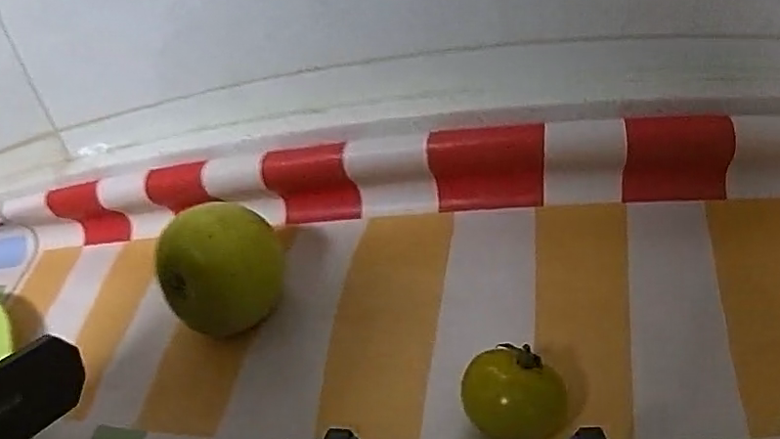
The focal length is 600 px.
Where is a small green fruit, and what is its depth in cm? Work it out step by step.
Location: (514, 408)
Opposite edges: (474, 357), (553, 437)
Span in the image = sqrt((553 - 474)**2 + (437 - 357)**2) = 112 px
Real span ~ 3.1 cm
Depth = focal length * real span / span in the image = 600 * 3.1 / 112 = 16.6 cm
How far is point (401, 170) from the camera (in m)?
0.233
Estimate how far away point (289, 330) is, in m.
0.216
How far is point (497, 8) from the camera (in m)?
0.208
